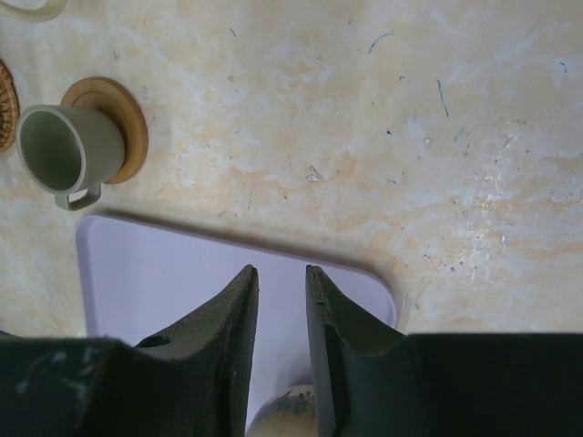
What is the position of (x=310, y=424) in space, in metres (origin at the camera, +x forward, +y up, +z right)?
(0.259, -0.149, 0.014)

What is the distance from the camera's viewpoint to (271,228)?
11.47 inches

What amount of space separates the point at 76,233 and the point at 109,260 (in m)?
0.040

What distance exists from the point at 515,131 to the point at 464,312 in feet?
0.434

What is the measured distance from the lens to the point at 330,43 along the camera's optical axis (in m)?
0.237

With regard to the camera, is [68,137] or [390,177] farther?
[68,137]

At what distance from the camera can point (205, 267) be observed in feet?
1.054

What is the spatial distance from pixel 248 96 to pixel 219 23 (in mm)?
55

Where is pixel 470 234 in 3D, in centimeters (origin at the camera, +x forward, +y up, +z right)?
(24.7, -0.9, 12.5)

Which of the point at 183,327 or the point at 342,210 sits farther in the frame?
the point at 342,210

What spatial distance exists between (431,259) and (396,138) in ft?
0.300

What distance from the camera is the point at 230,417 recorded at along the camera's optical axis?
0.080m

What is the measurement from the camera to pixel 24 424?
0.028m

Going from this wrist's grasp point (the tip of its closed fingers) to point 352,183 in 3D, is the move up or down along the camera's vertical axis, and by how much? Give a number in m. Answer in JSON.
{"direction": "up", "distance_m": 0.048}

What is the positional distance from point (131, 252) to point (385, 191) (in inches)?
9.57

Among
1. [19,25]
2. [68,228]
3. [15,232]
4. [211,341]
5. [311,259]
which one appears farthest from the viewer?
[15,232]

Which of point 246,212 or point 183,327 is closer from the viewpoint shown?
point 183,327

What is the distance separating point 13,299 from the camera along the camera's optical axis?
1.393ft

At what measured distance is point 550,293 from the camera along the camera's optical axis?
0.243 metres

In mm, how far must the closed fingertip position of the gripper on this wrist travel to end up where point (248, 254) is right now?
158

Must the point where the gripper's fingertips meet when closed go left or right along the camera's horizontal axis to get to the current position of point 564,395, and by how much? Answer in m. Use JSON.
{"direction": "right", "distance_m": 0.027}

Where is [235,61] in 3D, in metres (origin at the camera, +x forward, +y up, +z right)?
(0.260, 0.117, -0.041)

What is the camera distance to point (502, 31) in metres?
0.208

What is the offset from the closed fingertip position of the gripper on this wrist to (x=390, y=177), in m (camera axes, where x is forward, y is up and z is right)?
(0.103, 0.051, 0.073)

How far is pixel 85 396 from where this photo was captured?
0.098 feet

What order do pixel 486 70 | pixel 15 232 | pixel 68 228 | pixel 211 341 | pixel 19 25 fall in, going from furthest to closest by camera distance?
pixel 15 232, pixel 68 228, pixel 19 25, pixel 486 70, pixel 211 341

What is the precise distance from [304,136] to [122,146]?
0.497ft
